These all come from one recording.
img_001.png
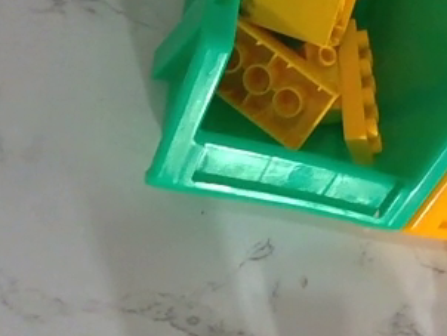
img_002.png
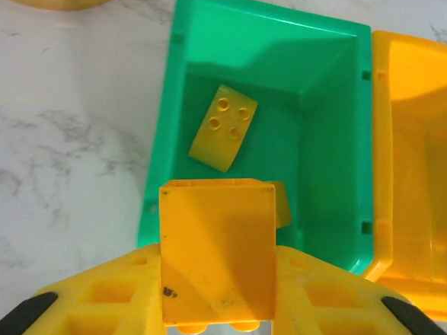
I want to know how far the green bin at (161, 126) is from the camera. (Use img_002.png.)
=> That's 14.9 cm.
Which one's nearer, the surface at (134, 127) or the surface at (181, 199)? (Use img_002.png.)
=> The surface at (181, 199).
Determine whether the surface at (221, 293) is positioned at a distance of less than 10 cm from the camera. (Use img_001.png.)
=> No.
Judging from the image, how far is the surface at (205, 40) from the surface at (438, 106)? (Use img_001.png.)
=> My estimate is 11.1 cm.
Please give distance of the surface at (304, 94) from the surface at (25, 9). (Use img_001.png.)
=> That's roughly 12.0 cm.
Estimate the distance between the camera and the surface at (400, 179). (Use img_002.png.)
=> 25.6 cm.
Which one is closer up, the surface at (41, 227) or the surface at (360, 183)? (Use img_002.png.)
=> It's the surface at (360, 183).
